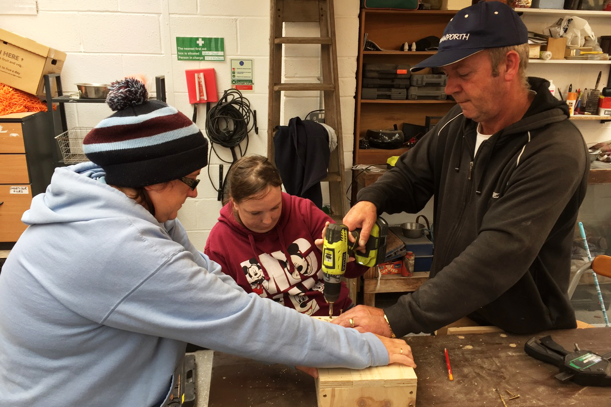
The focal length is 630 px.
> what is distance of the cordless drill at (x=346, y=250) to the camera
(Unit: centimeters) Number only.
156
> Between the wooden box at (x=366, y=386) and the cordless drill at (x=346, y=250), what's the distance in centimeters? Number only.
40
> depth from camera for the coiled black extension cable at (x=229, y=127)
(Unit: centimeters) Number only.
294
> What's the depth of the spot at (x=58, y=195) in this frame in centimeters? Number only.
116
